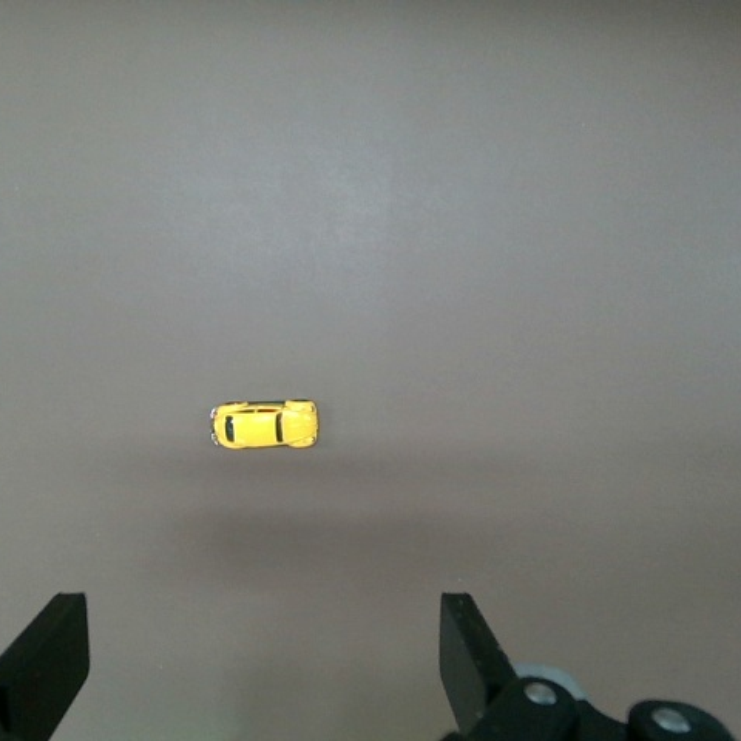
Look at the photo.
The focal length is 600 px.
How far do I need to slide sideways to line up with the yellow beetle car?
29 mm to the left.
From this vantage point, how far off is the yellow beetle car?
Around 592 mm.
